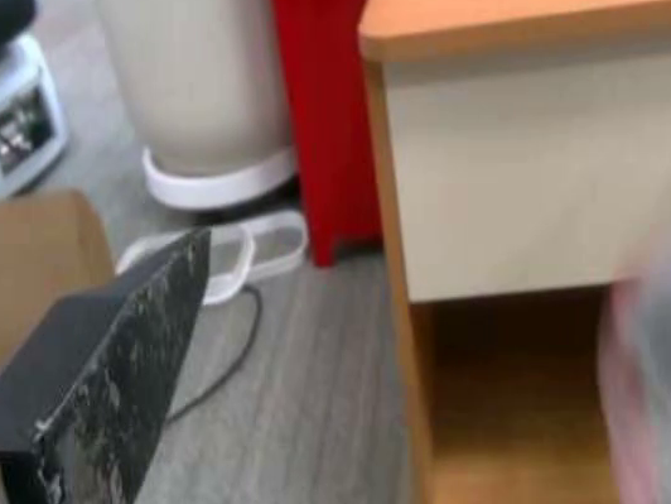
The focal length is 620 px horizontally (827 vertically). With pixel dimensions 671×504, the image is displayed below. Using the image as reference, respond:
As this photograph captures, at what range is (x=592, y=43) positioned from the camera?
0.37 meters

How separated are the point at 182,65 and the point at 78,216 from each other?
0.905ft

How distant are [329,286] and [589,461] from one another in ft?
1.69

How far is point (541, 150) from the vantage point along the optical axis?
15.92 inches

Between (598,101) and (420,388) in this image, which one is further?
(420,388)

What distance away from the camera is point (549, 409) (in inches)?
25.84

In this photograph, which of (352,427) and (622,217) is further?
(352,427)

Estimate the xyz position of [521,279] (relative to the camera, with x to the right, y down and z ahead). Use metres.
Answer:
(0.140, 0.015, 0.451)

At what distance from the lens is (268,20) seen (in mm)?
1058

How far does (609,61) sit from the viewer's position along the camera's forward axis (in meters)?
0.37

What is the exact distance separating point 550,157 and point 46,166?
4.714ft

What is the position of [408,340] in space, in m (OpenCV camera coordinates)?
(0.058, 0.052, 0.488)

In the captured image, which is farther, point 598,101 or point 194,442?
point 194,442

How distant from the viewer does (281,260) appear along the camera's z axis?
3.592 feet

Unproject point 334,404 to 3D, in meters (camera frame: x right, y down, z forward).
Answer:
(0.001, 0.153, 0.839)

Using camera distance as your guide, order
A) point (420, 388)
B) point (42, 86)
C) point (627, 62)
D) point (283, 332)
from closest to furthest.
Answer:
1. point (627, 62)
2. point (420, 388)
3. point (283, 332)
4. point (42, 86)

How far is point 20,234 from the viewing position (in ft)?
2.94

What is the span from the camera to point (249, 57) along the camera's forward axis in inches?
41.84

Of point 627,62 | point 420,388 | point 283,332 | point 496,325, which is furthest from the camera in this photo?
point 283,332

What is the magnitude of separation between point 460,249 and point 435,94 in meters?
0.09

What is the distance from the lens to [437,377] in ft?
2.38

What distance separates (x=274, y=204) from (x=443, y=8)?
2.775ft

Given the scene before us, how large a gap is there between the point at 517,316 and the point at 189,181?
2.129ft
